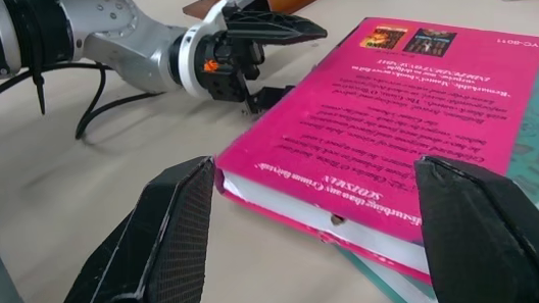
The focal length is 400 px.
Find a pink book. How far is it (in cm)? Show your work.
Pixel: (407, 91)
Edges: (300, 84), (506, 169)
Span in pixels = √((506 - 300)² + (169 - 84)²) = 223 px
Real span ≈ 15.1 cm
Distance = focal length · real span / span in pixels = 400 · 15.1 / 223 = 27.1 cm
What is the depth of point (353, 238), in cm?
21.2
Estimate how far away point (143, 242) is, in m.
0.06
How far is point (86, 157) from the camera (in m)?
0.36
